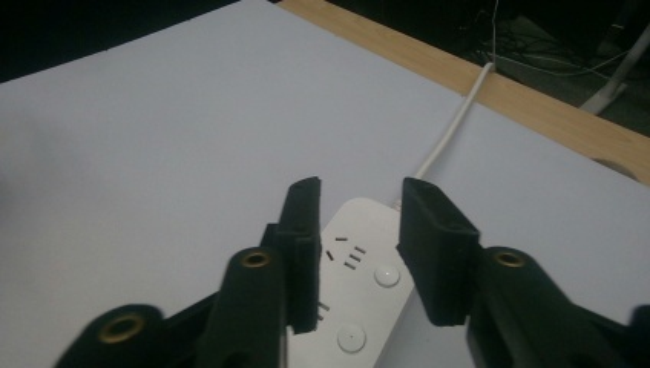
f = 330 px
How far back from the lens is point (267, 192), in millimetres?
282
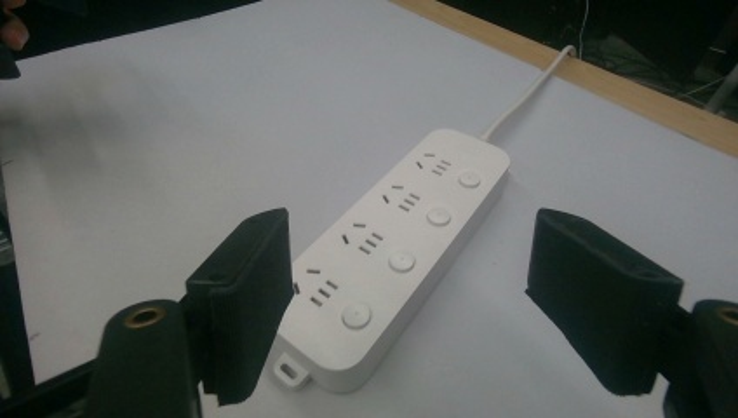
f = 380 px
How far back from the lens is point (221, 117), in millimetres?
366
